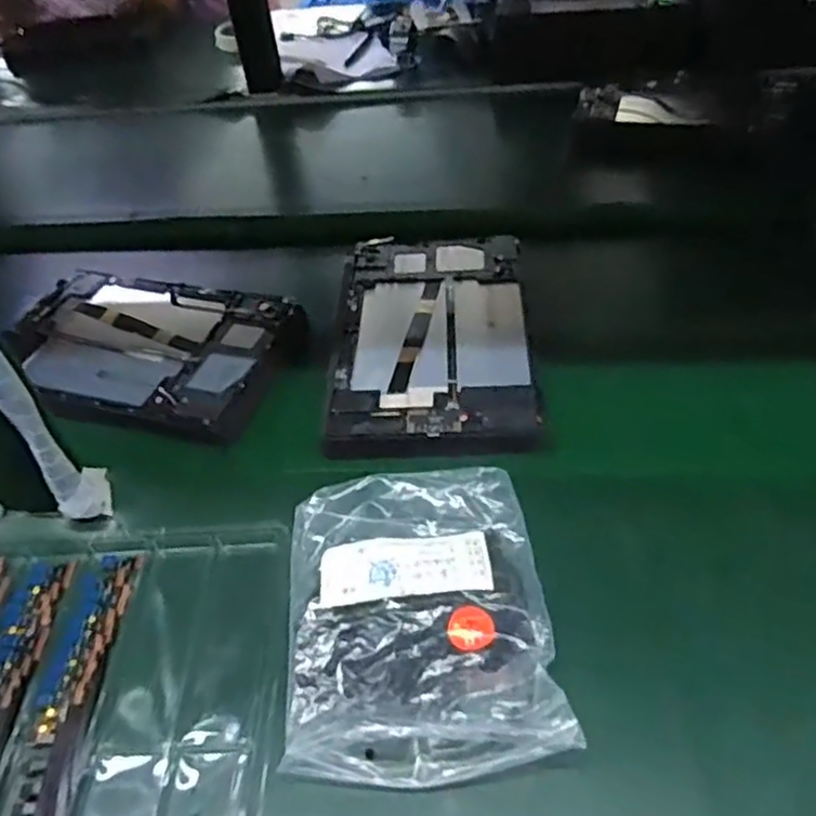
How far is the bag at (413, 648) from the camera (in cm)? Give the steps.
Edge pixels: (437, 470), (435, 788)
Real span ≈ 17.6 cm
Apparent span = √((437 − 435)² + (788 − 470)²) = 318 px
Focal length ≈ 700 px
Distance = focal length × real span ÷ apparent span = 700 × 17.6 ÷ 318 = 38.7 cm
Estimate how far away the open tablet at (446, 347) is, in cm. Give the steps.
Edge pixels: (432, 242), (432, 453)
Real span ≈ 16.9 cm
Apparent span = 453 − 242 = 211 px
Distance = focal length × real span ÷ apparent span = 700 × 16.9 ÷ 211 = 56.1 cm
